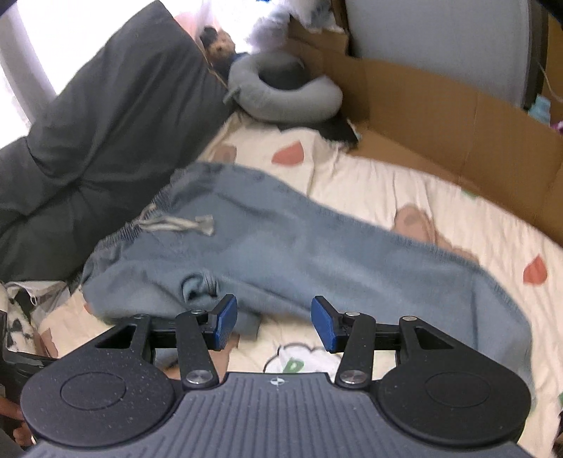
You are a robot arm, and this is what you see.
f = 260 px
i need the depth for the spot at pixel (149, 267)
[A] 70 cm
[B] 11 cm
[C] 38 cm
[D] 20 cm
[C] 38 cm
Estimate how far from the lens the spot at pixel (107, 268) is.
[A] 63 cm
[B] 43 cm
[B] 43 cm
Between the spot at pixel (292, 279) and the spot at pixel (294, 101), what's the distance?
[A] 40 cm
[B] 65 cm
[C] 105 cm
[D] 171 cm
[A] 40 cm
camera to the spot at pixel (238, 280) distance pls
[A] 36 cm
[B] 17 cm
[A] 36 cm
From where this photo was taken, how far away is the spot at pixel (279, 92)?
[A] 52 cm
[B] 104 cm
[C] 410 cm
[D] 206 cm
[A] 52 cm
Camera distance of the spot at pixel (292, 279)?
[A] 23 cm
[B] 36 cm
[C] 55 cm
[B] 36 cm
